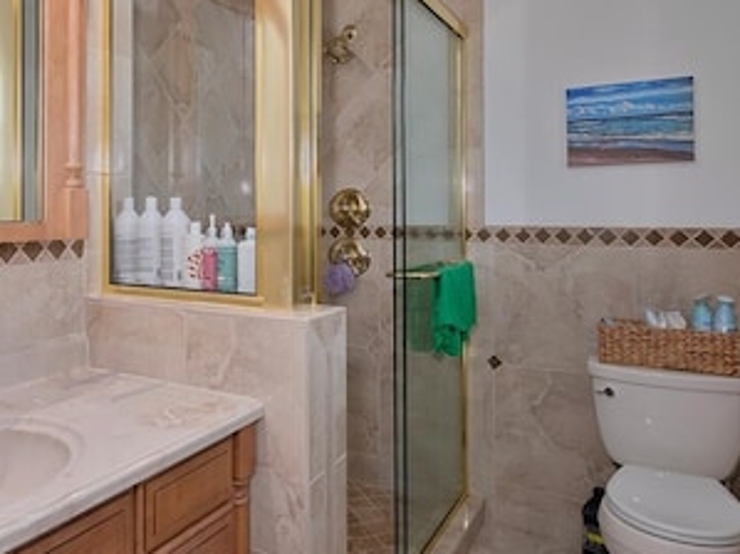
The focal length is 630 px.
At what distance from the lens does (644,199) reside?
2.65 metres

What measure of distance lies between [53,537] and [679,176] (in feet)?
8.13

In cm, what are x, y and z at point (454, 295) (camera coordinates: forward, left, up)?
(250, -28, -7)

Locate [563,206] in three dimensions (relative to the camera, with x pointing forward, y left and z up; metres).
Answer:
(2.72, -0.72, 0.29)

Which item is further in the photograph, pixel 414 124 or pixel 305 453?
pixel 414 124

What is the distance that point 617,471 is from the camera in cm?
243

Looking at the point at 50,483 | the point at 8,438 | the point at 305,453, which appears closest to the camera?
the point at 50,483

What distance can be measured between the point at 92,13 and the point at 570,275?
2.02 m

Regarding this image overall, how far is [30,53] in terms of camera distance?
135cm

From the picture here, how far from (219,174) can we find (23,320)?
605 mm

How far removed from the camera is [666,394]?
2404 millimetres

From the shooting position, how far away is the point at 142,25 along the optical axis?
1.63 m

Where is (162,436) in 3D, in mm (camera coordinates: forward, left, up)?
(1097, 384, -291)

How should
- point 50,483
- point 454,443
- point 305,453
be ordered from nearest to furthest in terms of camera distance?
point 50,483 < point 305,453 < point 454,443

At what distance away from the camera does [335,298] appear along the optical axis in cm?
236

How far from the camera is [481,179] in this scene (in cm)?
282

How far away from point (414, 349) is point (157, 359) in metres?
1.12

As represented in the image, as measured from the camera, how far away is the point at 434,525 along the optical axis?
2522 millimetres

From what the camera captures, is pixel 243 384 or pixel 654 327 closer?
pixel 243 384

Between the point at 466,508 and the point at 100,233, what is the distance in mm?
1985

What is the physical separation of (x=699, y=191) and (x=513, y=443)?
1183 mm

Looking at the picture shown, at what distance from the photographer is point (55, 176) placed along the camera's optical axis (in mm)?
1422
